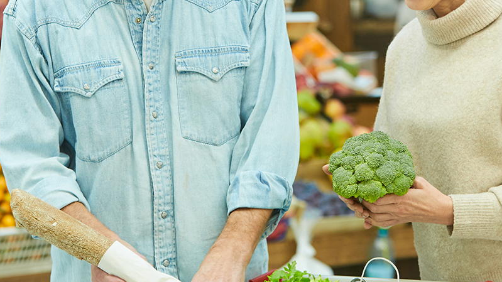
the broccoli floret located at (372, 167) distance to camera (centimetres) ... 162.2
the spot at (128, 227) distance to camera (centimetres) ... 171.4
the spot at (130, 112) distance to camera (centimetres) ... 169.4
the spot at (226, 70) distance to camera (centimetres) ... 171.6
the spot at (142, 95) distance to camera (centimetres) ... 170.5
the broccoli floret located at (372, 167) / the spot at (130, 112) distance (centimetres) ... 50.6
